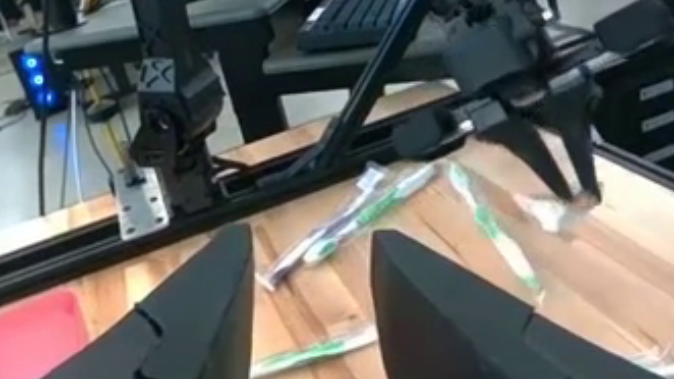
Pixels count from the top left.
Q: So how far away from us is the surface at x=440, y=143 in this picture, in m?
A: ~0.465 meters
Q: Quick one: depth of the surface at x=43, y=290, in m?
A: ~0.624 meters
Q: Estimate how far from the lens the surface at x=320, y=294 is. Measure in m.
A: ~0.541 meters
